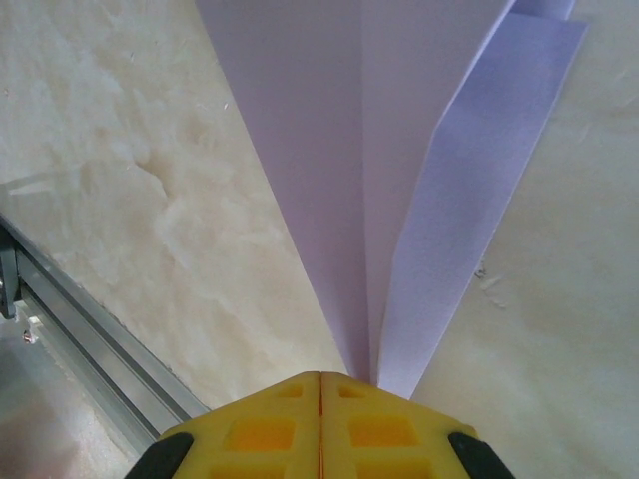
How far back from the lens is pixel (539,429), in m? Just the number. 0.08
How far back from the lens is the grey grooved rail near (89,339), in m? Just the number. 0.23
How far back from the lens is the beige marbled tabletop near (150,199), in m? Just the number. 0.15
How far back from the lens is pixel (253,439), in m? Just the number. 0.07
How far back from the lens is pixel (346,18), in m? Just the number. 0.09
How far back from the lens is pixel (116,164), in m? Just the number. 0.16
